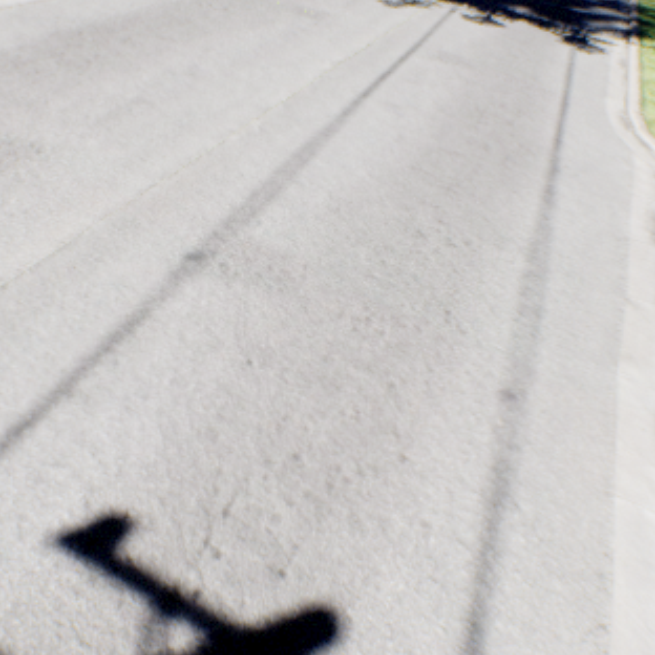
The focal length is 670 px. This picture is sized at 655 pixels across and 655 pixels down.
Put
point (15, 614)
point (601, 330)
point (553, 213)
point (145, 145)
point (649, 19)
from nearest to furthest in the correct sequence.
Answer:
point (15, 614), point (601, 330), point (145, 145), point (553, 213), point (649, 19)

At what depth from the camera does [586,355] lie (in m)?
5.78

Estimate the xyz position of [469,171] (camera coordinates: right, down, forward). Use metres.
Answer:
(1.68, -1.91, 8.15)

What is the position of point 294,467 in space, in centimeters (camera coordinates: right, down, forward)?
(-21, 83, 415)

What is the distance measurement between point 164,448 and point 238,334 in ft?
3.87

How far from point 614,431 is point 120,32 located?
821cm

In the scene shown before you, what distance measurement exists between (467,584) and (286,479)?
1.12m

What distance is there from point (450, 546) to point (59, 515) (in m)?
2.16

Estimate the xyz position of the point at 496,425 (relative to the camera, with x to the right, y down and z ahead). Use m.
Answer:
(1.15, 0.66, 4.88)

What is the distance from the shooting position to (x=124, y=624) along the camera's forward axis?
3.21m

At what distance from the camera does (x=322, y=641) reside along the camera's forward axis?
341 centimetres

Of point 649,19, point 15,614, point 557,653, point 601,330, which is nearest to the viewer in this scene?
point 15,614

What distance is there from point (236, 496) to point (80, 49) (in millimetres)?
7028

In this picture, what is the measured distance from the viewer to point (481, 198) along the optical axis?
7.64 metres

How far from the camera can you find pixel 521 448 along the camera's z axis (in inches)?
188

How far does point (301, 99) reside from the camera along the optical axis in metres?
8.76

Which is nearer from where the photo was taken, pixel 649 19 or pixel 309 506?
pixel 309 506

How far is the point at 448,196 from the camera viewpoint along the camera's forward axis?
7490mm

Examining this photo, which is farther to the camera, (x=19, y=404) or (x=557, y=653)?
(x=19, y=404)

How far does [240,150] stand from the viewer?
23.7ft

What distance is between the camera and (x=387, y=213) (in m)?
6.88

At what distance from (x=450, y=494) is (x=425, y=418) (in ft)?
1.97

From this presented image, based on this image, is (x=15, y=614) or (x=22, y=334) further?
(x=22, y=334)
